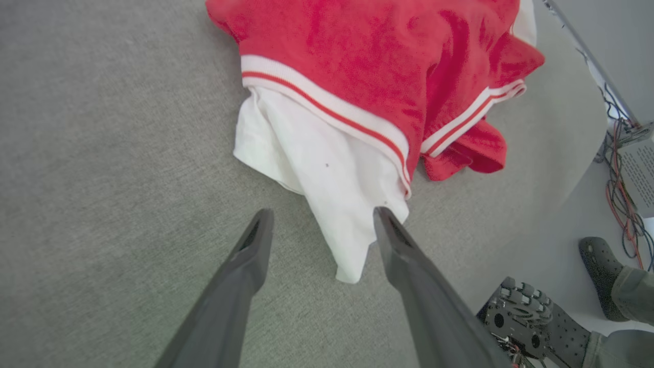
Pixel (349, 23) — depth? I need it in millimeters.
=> Its depth is about 153 millimeters.
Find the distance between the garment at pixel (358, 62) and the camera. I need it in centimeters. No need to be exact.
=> 15 centimeters, roughly.
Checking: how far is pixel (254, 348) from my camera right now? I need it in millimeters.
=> 137 millimeters, roughly.
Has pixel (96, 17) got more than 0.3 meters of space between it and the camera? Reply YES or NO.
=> NO
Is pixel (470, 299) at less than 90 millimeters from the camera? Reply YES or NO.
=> NO
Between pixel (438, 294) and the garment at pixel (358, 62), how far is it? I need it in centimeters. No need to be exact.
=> About 14 centimeters, straight-line.
